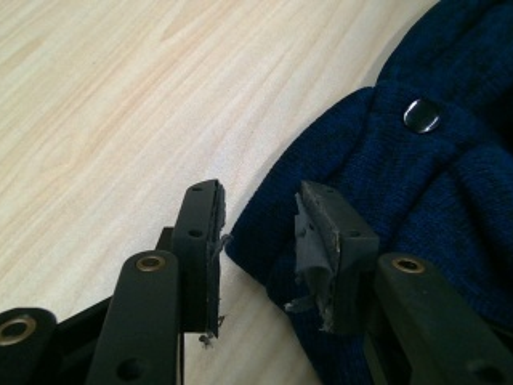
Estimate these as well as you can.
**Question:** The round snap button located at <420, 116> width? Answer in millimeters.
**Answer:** 12 mm

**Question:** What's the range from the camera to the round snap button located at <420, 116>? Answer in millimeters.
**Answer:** 136 mm

